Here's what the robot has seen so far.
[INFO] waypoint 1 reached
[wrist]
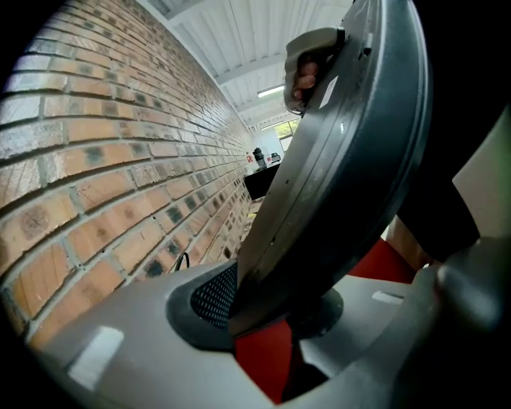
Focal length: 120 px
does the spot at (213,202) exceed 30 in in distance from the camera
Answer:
No
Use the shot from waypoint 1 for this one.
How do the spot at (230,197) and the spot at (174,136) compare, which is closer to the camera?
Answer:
spot at (174,136)
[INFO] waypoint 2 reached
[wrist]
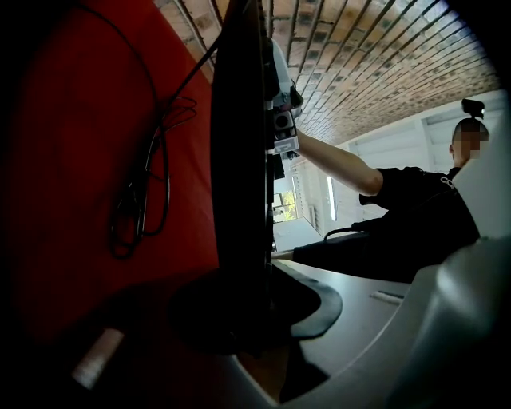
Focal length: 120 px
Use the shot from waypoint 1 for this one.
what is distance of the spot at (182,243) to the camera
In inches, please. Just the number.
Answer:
10.7
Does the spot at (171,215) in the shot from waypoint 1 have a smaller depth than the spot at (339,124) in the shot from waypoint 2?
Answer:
Yes
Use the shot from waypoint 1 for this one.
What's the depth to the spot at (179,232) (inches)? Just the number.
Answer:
10.8
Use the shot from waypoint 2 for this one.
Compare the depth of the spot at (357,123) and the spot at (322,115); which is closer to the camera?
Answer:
spot at (322,115)
